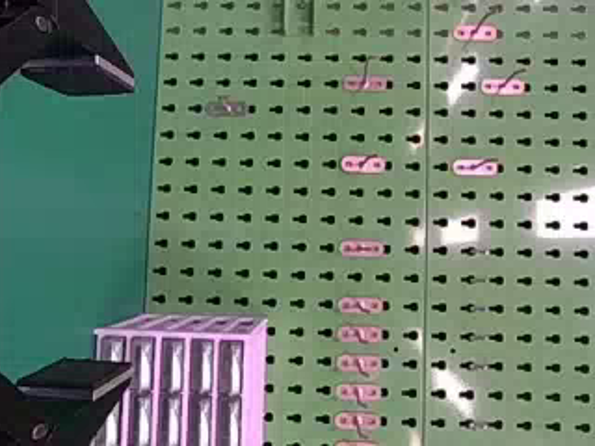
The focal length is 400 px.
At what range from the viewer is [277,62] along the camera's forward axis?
28.91 inches

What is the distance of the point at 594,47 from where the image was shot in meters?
0.692

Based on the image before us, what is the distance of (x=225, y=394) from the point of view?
55.2 cm

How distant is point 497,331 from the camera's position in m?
0.674

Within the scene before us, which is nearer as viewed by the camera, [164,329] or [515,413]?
[164,329]

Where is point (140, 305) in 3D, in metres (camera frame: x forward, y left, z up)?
(0.703, 0.269, -0.143)

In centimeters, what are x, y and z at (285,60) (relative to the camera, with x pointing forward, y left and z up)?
(73.4, 2.0, 29.7)

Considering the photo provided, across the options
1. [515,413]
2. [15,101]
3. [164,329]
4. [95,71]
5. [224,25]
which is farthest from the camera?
[224,25]

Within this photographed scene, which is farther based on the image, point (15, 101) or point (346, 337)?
point (346, 337)

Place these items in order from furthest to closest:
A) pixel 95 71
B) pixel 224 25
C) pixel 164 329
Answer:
1. pixel 224 25
2. pixel 164 329
3. pixel 95 71

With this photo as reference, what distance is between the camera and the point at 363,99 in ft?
2.361

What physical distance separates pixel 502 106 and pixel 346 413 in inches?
23.96

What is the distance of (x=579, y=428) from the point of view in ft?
2.207

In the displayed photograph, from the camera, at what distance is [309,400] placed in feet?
2.272

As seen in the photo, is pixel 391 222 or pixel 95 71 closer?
pixel 95 71

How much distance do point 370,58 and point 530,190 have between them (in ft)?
1.215

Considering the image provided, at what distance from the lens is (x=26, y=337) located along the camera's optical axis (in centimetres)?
45.0

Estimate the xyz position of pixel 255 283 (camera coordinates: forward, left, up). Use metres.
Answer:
(0.712, 0.072, -0.107)

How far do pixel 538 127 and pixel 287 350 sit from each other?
59.6cm

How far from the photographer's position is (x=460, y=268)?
687mm

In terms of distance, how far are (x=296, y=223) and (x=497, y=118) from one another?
0.421 meters

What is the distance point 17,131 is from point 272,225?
0.391 meters

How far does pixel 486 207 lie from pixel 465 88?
23.1 cm
